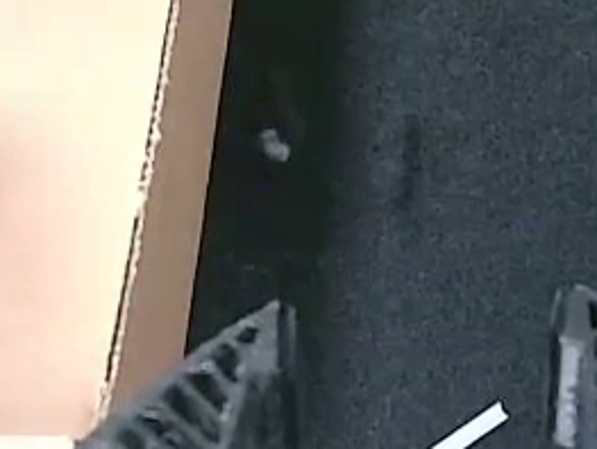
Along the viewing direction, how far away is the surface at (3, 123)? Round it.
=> Around 24 centimeters.
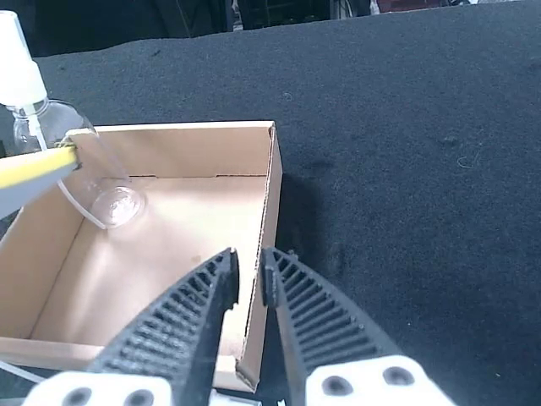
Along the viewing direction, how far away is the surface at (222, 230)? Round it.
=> Around 26 centimeters.
